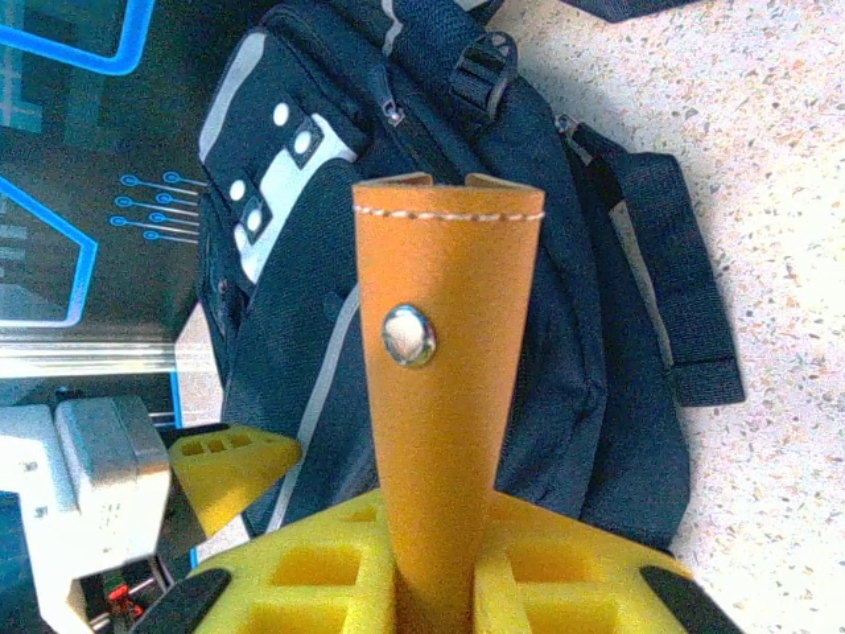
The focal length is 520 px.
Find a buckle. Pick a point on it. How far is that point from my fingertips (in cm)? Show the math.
Where the fingertips would meet: at (432, 514), depth: about 9.3 cm
Buckle: at (485, 69), depth: about 24.1 cm
Ahead = object depth - fingertip depth = 24.1 - 9.3 = 14.8 cm
Right of the fingertips: about 2.7 cm
Down from the fingertips: about -15.3 cm
Total distance = sqrt(ahead^2 + right^2 + down^2) = sqrt(14.8^2 + 2.7^2 + (-15.3)^2) = 21.5 cm
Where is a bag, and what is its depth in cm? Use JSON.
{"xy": [341, 93], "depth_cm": 29.9}
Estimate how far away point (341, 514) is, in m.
0.079
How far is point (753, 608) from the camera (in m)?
0.196
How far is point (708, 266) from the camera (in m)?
0.209
